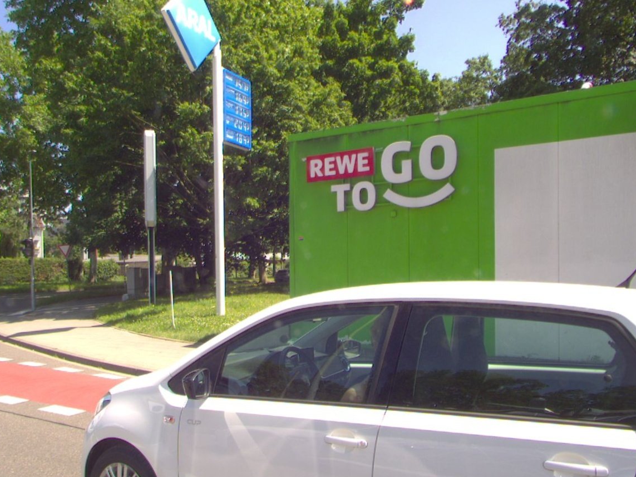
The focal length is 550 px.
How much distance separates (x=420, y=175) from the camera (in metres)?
9.29

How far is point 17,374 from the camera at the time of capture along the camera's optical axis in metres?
7.98

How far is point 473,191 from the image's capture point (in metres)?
8.89

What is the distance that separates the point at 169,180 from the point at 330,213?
1750 cm

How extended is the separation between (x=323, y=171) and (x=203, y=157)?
25.2 feet

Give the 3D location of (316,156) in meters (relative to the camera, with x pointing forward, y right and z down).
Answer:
(10.12, -0.04, -1.44)

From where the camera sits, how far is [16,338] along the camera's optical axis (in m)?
11.7

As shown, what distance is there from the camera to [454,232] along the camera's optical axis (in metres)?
9.02

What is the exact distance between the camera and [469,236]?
8900mm

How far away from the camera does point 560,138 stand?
8427 millimetres

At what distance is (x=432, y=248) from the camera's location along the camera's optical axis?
30.1ft

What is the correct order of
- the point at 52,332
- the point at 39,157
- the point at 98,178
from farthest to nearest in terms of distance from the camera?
the point at 39,157 > the point at 98,178 > the point at 52,332

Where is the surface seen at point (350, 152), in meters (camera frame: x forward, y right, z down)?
(9.72, 0.54, -1.43)

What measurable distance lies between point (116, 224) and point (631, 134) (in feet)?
58.8

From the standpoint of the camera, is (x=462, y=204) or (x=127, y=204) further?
(x=127, y=204)

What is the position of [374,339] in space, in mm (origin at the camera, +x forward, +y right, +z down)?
(2726, 278, 481)

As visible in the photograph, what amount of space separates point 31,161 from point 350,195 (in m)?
47.0

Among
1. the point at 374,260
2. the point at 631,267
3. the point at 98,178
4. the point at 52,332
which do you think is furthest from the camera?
the point at 98,178

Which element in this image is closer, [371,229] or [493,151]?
[493,151]

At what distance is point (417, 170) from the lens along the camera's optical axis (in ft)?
30.5

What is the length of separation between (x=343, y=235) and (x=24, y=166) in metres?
45.6

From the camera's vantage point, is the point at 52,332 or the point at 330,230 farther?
the point at 52,332

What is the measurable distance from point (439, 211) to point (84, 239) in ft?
53.8
